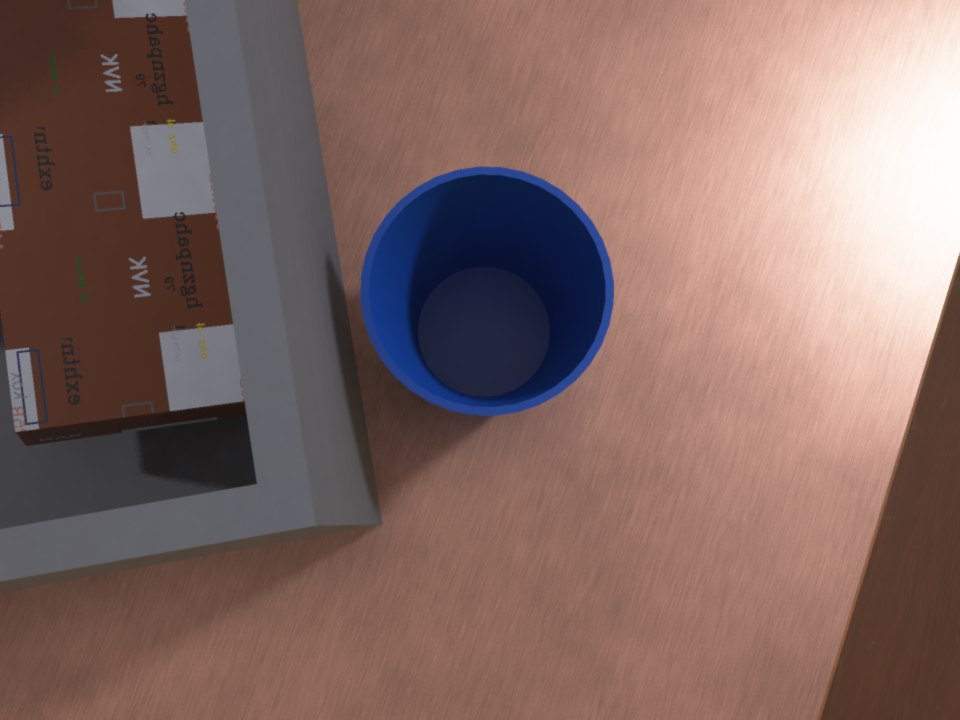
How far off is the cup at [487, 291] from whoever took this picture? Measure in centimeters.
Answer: Approximately 50.5 cm
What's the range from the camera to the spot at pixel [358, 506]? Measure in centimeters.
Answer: Approximately 39.8 cm
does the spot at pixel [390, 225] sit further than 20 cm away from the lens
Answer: Yes
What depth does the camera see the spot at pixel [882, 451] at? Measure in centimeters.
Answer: Approximately 50.2 cm
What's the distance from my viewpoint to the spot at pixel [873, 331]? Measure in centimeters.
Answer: Approximately 50.9 cm
